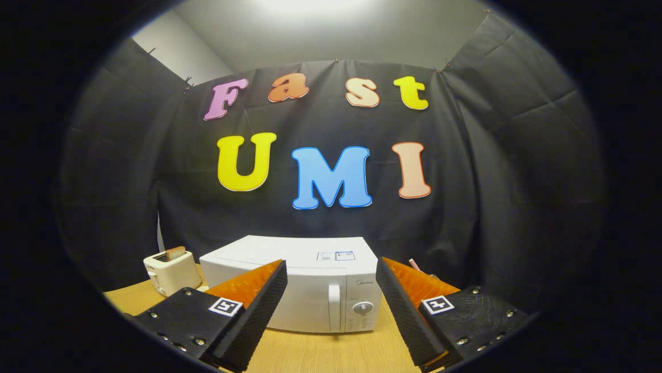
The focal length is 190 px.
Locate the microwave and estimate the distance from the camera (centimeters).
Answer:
[305,291], 28.8 centimeters

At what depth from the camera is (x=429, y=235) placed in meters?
0.721

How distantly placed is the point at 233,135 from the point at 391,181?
81.6 centimetres

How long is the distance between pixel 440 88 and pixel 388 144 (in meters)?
0.578

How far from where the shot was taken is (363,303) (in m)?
0.287

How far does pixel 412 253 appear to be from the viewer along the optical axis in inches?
28.27

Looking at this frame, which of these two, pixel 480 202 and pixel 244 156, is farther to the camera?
pixel 244 156

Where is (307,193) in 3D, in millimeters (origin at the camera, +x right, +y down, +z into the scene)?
(-102, 32, 786)

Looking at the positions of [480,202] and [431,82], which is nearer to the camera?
[480,202]

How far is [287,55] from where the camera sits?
165.4cm

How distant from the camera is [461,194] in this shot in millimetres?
686

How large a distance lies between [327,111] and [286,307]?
0.881m

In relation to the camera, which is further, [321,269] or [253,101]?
[253,101]

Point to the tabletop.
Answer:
(328,357)

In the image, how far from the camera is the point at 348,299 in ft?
0.949

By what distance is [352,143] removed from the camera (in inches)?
31.84

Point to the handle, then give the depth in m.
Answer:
[334,307], 0.268 m

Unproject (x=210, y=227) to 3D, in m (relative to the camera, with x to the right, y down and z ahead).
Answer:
(-0.585, 0.227, 0.746)

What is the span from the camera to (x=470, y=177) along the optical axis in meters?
0.660

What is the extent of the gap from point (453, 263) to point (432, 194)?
382 millimetres
